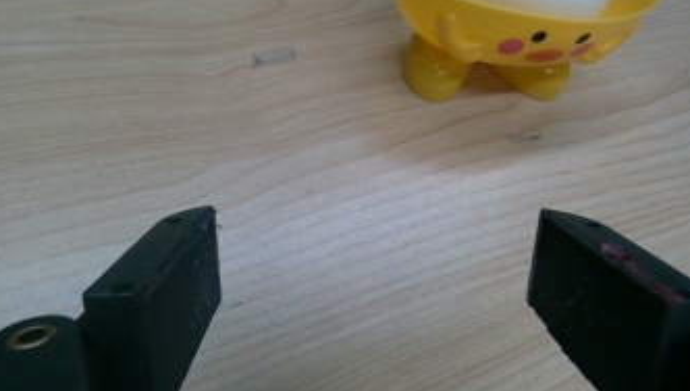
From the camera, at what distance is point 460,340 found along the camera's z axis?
16.0cm

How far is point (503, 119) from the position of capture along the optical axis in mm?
225

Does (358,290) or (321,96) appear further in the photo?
(321,96)

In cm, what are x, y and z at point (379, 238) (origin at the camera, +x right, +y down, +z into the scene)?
(1.3, 1.7, 17.5)

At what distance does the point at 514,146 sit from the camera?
217mm

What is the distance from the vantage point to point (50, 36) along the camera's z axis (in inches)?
7.62

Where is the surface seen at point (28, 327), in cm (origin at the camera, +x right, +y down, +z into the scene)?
(-4.6, 1.9, 6.3)

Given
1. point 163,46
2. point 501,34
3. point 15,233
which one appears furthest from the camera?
point 163,46

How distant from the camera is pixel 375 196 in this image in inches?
7.27

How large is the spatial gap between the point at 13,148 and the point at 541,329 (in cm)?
20.7

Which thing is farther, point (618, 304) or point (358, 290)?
point (358, 290)

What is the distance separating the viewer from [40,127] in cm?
16.9

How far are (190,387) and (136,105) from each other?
0.376 feet

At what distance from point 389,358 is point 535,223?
0.090 metres

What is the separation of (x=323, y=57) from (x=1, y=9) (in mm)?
144

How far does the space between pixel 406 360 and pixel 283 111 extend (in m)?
0.114

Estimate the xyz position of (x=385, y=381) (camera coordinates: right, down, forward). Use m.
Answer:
(0.013, 0.061, 0.147)

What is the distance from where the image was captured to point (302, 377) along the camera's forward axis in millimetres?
143

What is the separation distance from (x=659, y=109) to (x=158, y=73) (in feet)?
0.859

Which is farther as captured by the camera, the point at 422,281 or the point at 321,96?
the point at 321,96

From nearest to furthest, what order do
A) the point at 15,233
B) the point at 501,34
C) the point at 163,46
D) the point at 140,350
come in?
the point at 140,350
the point at 15,233
the point at 501,34
the point at 163,46

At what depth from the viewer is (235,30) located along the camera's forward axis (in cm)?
21.9

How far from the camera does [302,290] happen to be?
158 mm
